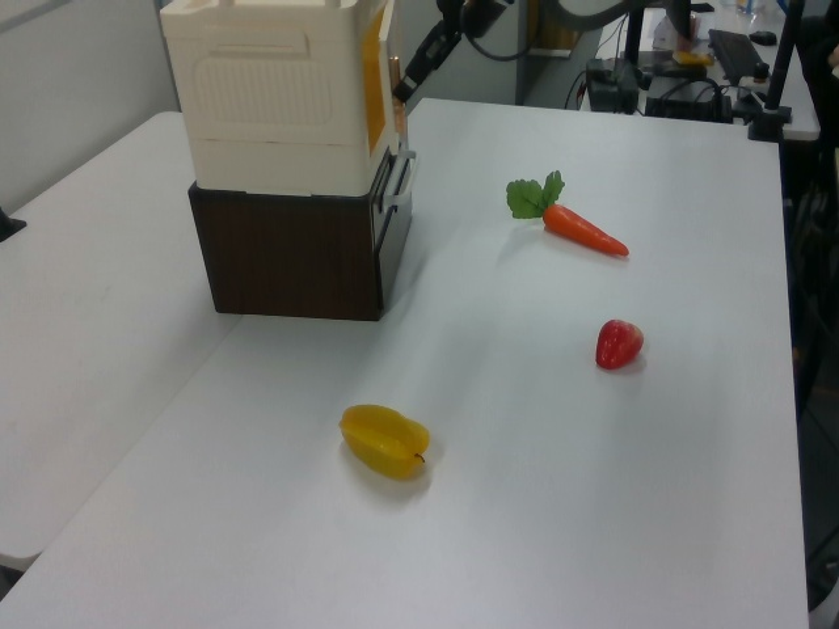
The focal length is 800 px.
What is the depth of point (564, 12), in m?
0.827
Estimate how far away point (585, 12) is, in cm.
81.8
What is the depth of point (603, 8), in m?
0.814
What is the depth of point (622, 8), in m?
0.816
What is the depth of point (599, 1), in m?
0.808
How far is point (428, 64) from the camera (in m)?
0.970
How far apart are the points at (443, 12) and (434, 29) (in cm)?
3.3
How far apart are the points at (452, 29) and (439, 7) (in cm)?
3.1
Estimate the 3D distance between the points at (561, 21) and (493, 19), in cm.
13.9
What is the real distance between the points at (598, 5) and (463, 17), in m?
0.193
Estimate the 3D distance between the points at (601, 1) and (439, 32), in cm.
22.4
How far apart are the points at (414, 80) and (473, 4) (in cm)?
12.9
